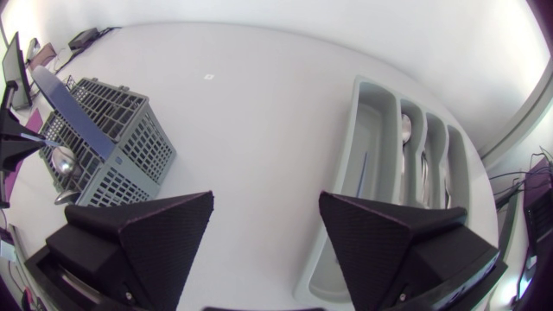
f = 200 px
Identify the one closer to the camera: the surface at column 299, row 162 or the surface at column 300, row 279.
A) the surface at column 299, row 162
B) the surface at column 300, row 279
B) the surface at column 300, row 279
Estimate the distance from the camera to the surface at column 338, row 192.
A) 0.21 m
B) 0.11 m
A) 0.21 m
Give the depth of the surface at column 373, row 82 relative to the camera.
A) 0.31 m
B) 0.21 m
A) 0.31 m
